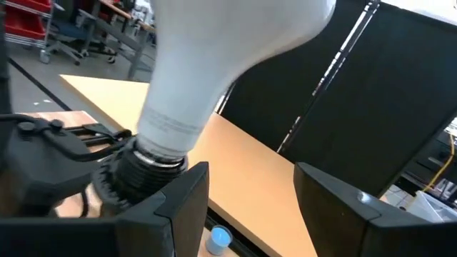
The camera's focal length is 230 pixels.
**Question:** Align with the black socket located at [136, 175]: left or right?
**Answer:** left

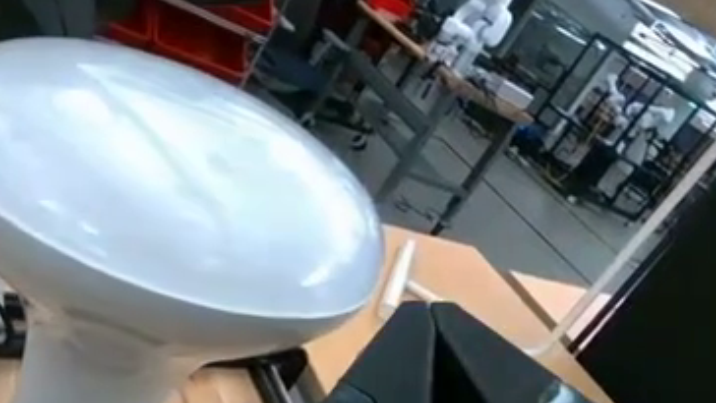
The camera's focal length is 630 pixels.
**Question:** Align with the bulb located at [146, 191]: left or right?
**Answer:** left

